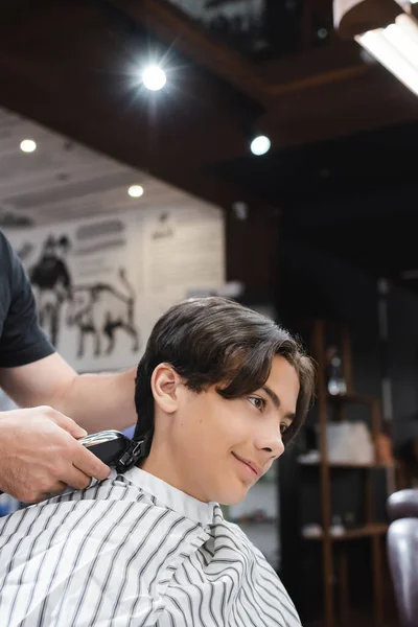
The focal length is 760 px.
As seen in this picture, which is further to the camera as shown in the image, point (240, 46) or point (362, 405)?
point (362, 405)

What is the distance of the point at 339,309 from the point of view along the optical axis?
6.97 metres

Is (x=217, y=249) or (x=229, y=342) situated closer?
(x=229, y=342)

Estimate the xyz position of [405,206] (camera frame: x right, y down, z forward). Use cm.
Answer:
(143, -78, 556)

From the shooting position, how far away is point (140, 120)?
4.33 m

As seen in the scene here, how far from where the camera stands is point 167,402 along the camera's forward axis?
1.33 meters

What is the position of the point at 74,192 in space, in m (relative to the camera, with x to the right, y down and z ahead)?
(-0.90, -0.81, 5.12)

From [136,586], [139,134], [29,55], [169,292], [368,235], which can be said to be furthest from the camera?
[368,235]

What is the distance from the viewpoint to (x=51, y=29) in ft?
11.4

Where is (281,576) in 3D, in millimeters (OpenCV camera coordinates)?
(487, 1762, 5121)

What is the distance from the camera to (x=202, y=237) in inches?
214

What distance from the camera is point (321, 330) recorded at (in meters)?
5.76

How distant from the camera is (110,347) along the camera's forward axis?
533 centimetres

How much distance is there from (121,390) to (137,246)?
12.9 ft

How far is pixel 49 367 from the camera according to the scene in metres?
1.74

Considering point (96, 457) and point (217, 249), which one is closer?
point (96, 457)

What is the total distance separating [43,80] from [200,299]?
2716 millimetres

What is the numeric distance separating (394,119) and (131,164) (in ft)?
5.24

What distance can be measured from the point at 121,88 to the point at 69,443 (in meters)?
3.10

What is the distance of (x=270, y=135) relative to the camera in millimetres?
4867

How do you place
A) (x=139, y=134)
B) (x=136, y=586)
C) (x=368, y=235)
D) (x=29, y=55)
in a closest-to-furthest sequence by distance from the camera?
(x=136, y=586) → (x=29, y=55) → (x=139, y=134) → (x=368, y=235)

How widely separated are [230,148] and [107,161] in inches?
32.1

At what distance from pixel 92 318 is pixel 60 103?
183cm
